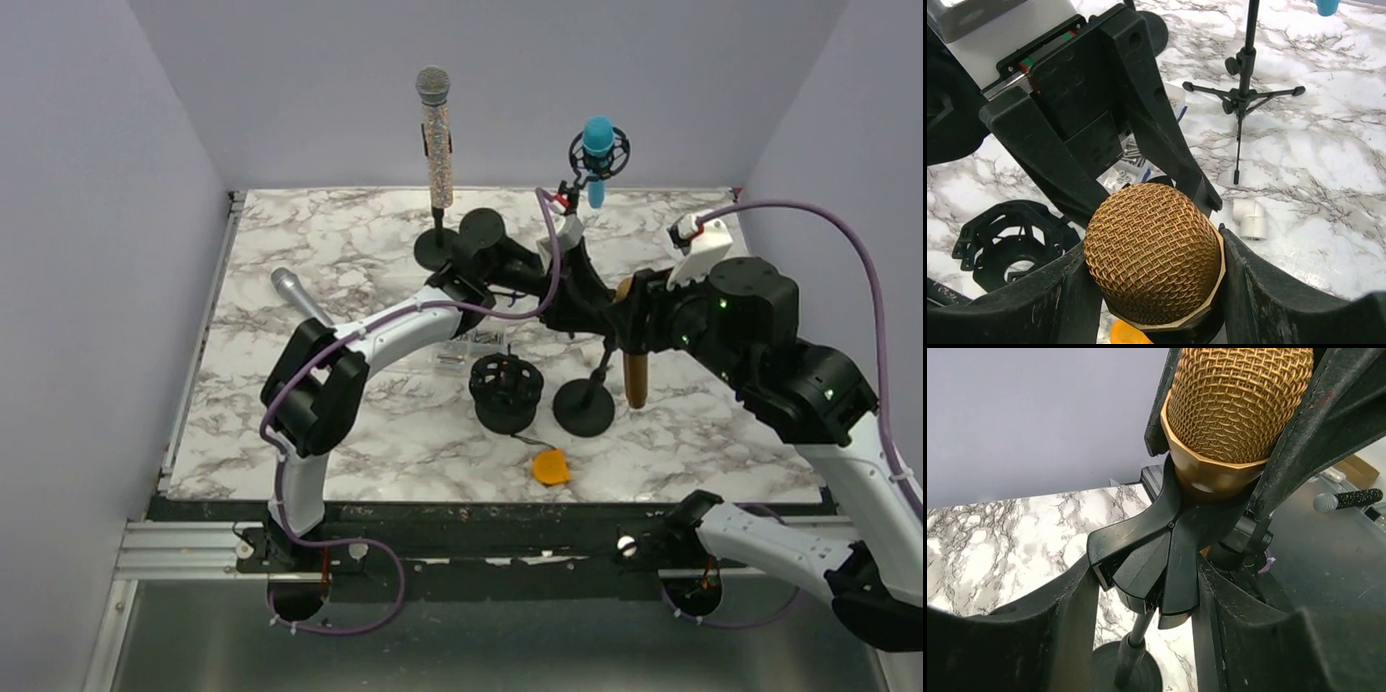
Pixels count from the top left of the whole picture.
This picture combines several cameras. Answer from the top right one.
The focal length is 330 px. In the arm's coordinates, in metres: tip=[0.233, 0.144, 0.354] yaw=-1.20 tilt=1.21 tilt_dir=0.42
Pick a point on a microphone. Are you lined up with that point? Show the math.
Microphone: at (1154, 253)
Going straight down, the gripper lands at: (1162, 235)
Gap right in the image ~ 0.003 m
Gap up in the image ~ -0.013 m
Image right, in the arm's axes = (cos(yaw), sin(yaw)) = (cos(-1.20), sin(-1.20)) = (0.362, -0.932)
Image up, in the arm's axes = (-sin(yaw), cos(yaw)) = (0.932, 0.362)
Move = gap right * image right + gap up * image up = 0.003 * (0.362, -0.932) + (-0.013) * (0.932, 0.362) = (-0.011, -0.008) m
Goal = tip + move = (0.233, 0.144) + (-0.011, -0.008) = (0.222, 0.136) m
Length of the move = sqrt((-0.011)**2 + (-0.008)**2) = 0.014 m
Lined up (within 0.02 m)? 0.014 < 0.02, so yes
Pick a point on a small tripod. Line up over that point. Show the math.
Small tripod: at (1243, 95)
Going straight down, the gripper lands at: (1162, 235)
Gap right in the image ~ 0.071 m
Gap up in the image ~ 0.251 m
Image right, in the arm's axes = (cos(yaw), sin(yaw)) = (cos(-1.20), sin(-1.20)) = (0.362, -0.932)
Image up, in the arm's axes = (-sin(yaw), cos(yaw)) = (0.932, 0.362)
Move = gap right * image right + gap up * image up = 0.071 * (0.362, -0.932) + 0.251 * (0.932, 0.362) = (0.260, 0.025) m
Goal = tip + move = (0.233, 0.144) + (0.260, 0.025) = (0.493, 0.169) m
Length of the move = sqrt(0.260**2 + 0.025**2) = 0.261 m
Lined up before moving (within 0.02 m)? 0.261 >= 0.02, so no
